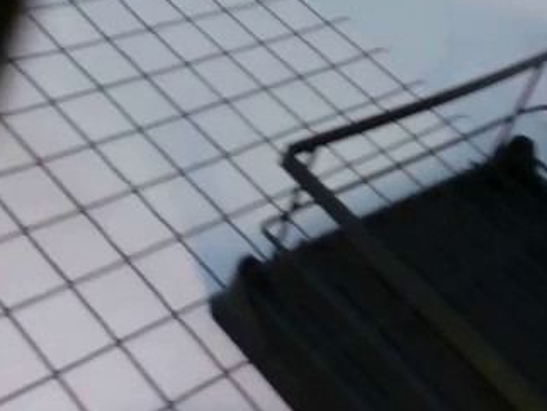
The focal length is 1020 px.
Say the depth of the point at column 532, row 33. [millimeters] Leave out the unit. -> 743
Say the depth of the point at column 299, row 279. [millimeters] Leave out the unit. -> 612
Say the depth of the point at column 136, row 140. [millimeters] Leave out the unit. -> 686
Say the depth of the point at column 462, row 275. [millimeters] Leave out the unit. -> 674
